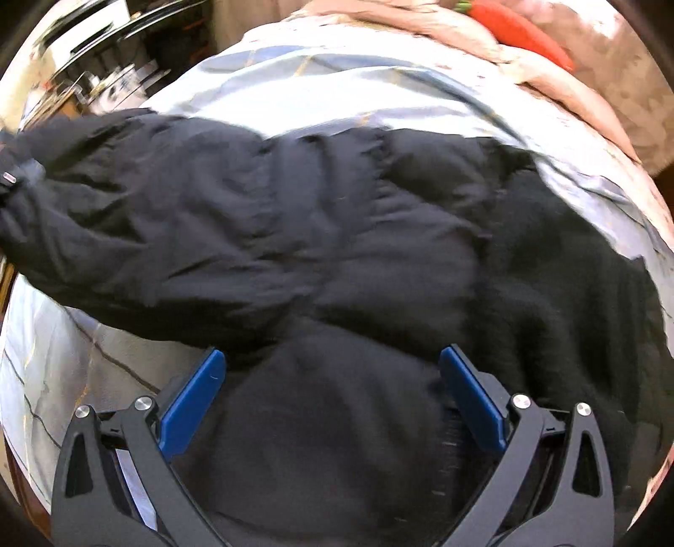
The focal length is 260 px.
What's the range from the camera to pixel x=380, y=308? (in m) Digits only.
0.135

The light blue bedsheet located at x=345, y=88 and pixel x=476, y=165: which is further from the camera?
light blue bedsheet located at x=345, y=88

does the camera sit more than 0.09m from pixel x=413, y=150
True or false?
True.

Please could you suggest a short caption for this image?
Gripper poised over a black garment on a bed

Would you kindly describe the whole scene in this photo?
A black garment that looks like a padded jacket is spread out over pale bedding with blue-grey and yellowish stripes. Two dark grey gripper fingers with blue pads reach in from the bottom edge. Folded peach-coloured fabric and a red item lie towards the top right, and there is some clutter at the top left.

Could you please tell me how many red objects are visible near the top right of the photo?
One red object

